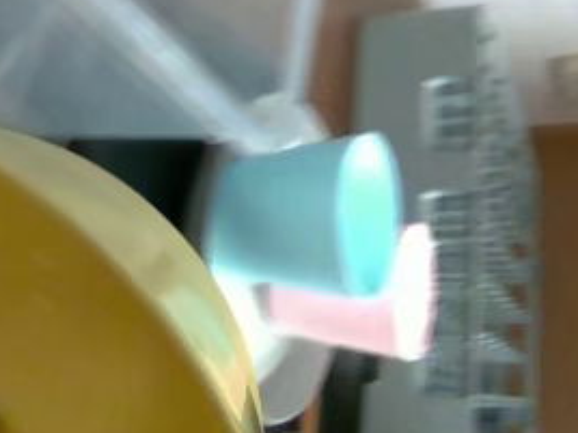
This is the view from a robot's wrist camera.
The vertical direction in the picture that takes the blue cup located at 305,210 to the pink cup located at 378,326 is down.
Centring the pink cup located at 378,326 horizontally in the photo means moving it to the left.
